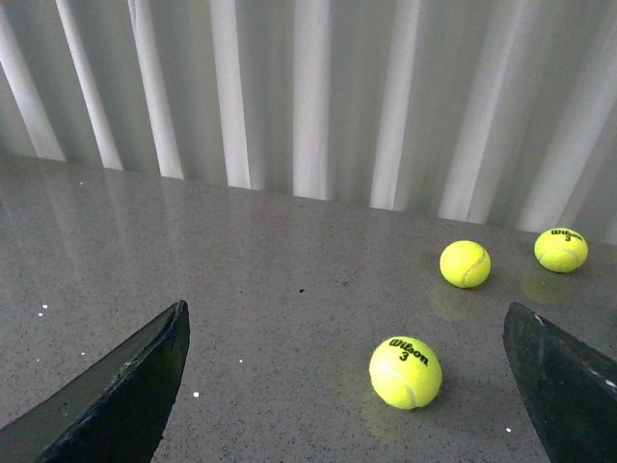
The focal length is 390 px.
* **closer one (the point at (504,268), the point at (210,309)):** point at (210,309)
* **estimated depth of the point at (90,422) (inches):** 2.4
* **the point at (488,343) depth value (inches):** 17.7
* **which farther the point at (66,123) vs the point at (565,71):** point at (66,123)
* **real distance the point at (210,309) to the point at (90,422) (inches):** 17.1
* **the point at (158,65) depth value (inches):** 27.3
